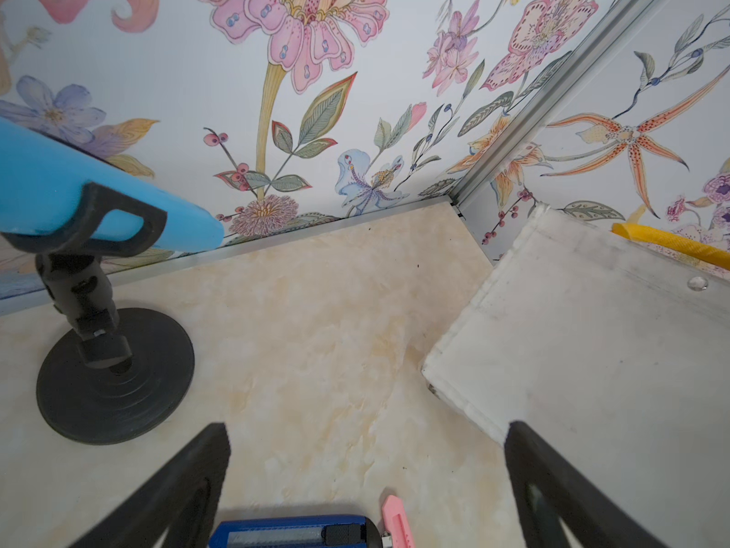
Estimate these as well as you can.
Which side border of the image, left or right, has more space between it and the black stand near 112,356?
right
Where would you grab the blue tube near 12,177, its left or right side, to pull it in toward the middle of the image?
right
